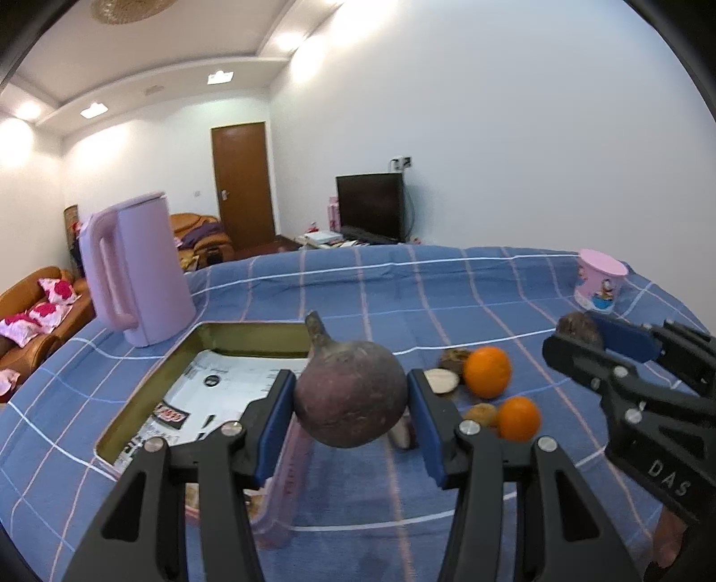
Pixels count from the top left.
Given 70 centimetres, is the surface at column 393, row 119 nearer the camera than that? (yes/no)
No
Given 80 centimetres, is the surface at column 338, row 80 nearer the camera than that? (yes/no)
No
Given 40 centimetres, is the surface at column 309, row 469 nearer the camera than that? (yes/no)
Yes
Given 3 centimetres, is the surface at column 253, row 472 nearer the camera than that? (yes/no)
No
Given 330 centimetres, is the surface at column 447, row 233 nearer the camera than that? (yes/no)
Yes
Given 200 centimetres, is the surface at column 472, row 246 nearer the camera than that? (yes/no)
Yes
